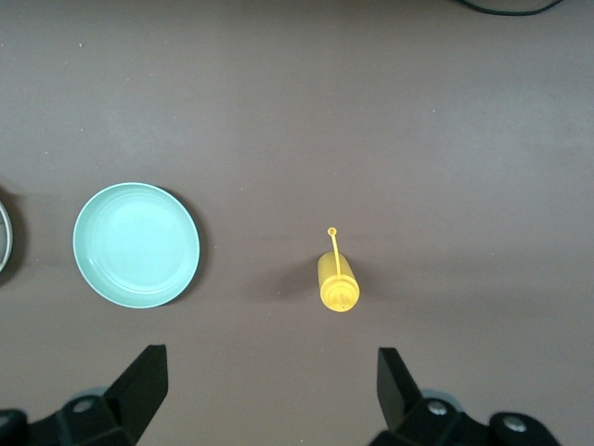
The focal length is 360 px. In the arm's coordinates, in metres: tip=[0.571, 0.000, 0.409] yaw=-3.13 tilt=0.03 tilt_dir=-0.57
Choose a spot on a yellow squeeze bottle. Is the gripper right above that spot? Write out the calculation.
Yellow squeeze bottle: pixel (339, 287)
Spot straight below the gripper: (297, 237)
Gap right in the image ≈ 0.053 m
Gap up in the image ≈ -0.042 m
Image right, in the arm's axes = (cos(yaw), sin(yaw)) = (cos(-3.13), sin(-3.13)) = (-1.000, -0.012)
Image up, in the arm's axes = (-sin(yaw), cos(yaw)) = (0.012, -1.000)
Move = gap right × image right + gap up × image up = 0.053 × (-1.000, -0.012) + (-0.042) × (0.012, -1.000) = (-0.054, 0.041) m
Goal = tip + move = (0.571, 0.000) + (-0.054, 0.041) = (0.517, 0.041) m
Length of the move = √((-0.054)² + 0.041²) = 0.068 m
Lined up (within 0.02 m)? 0.068 ≥ 0.02, so no
